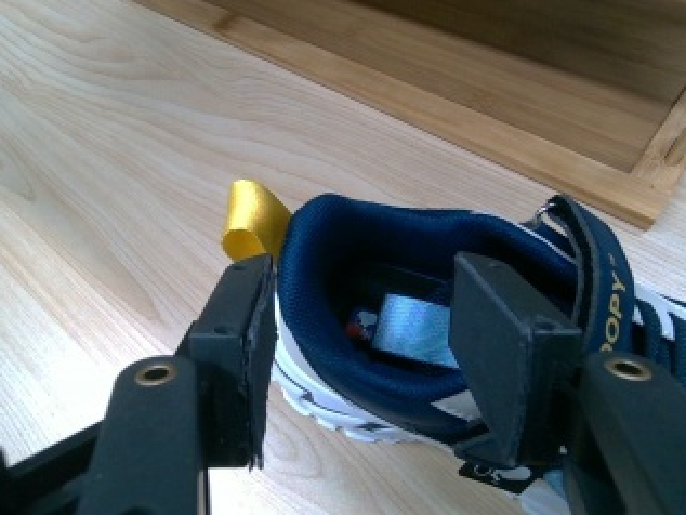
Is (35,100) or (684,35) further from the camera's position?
(35,100)

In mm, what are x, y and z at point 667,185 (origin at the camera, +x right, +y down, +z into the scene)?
(162, -36, 239)

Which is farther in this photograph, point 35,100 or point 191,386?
point 35,100

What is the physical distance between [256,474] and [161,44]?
0.328m

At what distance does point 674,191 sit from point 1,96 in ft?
1.549

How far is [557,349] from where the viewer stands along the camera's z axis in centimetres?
7.1

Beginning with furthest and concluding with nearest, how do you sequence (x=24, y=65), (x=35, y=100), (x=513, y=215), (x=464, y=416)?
(x=24, y=65) → (x=35, y=100) → (x=513, y=215) → (x=464, y=416)

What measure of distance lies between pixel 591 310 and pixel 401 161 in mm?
174

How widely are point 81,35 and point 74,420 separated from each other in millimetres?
327

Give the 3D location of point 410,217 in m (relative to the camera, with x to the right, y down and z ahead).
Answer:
(0.023, -0.014, 0.165)

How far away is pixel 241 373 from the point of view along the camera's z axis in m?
0.072

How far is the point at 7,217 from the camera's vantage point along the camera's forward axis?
11.96 inches

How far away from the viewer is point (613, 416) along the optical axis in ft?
0.193

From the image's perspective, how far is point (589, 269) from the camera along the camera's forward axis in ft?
0.432

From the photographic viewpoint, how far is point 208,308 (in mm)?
79

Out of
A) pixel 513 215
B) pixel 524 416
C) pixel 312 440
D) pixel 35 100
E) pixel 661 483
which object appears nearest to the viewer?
pixel 661 483

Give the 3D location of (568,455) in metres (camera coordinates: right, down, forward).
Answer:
(0.034, 0.030, 0.072)

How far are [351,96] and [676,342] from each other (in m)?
0.228

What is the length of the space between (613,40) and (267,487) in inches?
12.74

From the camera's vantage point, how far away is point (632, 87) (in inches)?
10.88

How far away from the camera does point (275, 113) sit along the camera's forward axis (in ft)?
1.028

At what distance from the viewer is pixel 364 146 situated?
0.950 ft

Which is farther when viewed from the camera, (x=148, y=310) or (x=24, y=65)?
(x=24, y=65)
